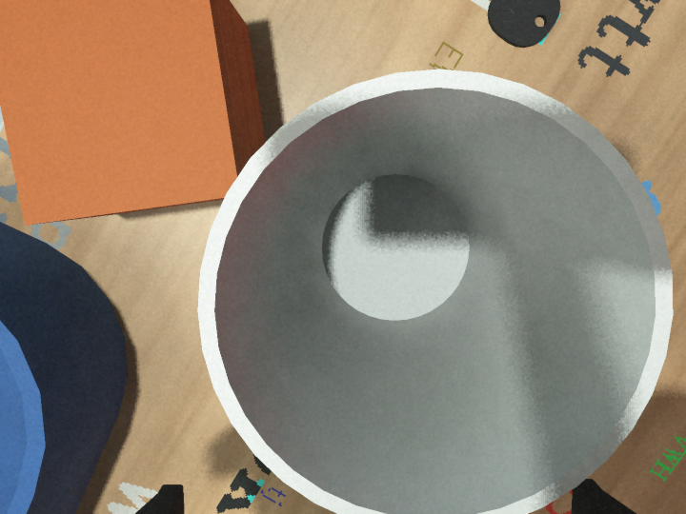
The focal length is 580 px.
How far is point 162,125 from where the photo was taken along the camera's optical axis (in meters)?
0.15

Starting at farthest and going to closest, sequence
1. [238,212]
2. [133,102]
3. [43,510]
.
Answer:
1. [43,510]
2. [133,102]
3. [238,212]

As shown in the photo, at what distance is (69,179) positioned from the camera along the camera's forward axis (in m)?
0.15

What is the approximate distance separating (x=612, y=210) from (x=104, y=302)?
174 mm

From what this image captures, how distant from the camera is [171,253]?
8.37 inches

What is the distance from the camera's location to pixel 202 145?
149 millimetres

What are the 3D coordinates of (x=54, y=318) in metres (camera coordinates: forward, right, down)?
(0.179, -0.089, 0.019)

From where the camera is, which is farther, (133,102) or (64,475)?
(64,475)

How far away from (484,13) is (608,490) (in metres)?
0.18

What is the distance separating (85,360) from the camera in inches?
7.32

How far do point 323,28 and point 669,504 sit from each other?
0.717 feet

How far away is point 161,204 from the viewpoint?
5.97 inches

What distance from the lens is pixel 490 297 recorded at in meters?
0.18

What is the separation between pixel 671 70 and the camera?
0.20 meters

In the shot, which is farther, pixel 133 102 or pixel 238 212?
pixel 133 102

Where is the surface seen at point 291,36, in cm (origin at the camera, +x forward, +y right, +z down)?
(20.2, -1.8, -7.7)

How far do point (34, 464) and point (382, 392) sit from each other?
0.10 m
